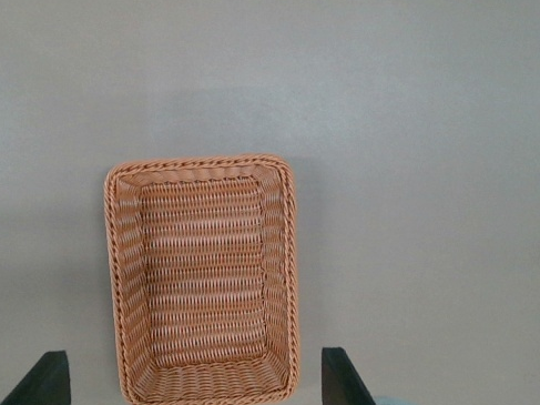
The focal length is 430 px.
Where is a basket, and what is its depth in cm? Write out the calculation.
Position in the image: (201, 229)
Endpoints: (112, 288), (295, 277)
Apparent span = sqrt((295 - 112)^2 + (288 - 277)^2) = 183 px
Real span: about 24.3 cm
Depth = focal length * real span / apparent span = 430 * 24.3 / 183 = 57.1 cm
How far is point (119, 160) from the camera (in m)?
0.60
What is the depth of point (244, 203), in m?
0.61
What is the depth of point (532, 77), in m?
0.60
